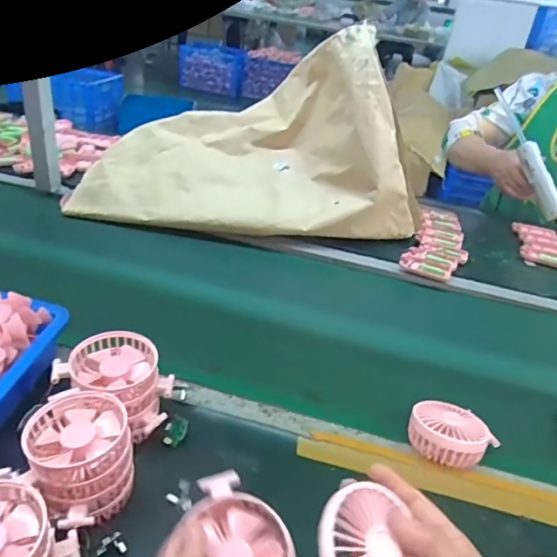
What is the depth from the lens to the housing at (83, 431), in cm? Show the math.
Edges: (20, 437), (131, 437)
True span parallel to the image plane: about 10.5 cm
Span in the image = 131 - 20 = 111 px
Focal length: about 510 px
Depth = focal length * true span / span in the image = 510 * 10.5 / 111 = 48.2 cm
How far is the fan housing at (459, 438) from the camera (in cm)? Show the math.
Edges: (409, 417), (499, 446)
True span parallel to the image plane: about 11.2 cm
Span in the image = sqrt((499 - 409)^2 + (446 - 417)^2) = 95 px
Depth = focal length * true span / span in the image = 510 * 11.2 / 95 = 60.1 cm
